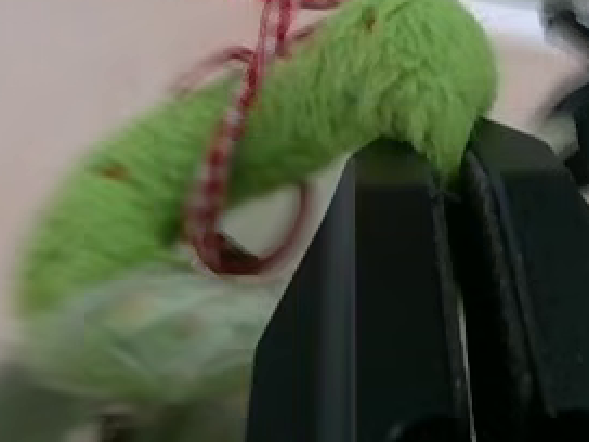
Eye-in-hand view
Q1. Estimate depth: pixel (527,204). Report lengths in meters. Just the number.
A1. 0.072

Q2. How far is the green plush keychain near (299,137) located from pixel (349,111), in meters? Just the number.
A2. 0.012

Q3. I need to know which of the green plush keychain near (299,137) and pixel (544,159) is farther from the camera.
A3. green plush keychain near (299,137)

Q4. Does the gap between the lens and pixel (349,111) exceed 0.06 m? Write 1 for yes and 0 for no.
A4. 1

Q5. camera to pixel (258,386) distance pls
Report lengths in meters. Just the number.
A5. 0.065

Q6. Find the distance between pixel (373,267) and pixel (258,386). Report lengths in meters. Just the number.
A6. 0.012

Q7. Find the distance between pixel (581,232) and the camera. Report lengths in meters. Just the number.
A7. 0.070

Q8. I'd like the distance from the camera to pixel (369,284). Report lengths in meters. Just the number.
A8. 0.065

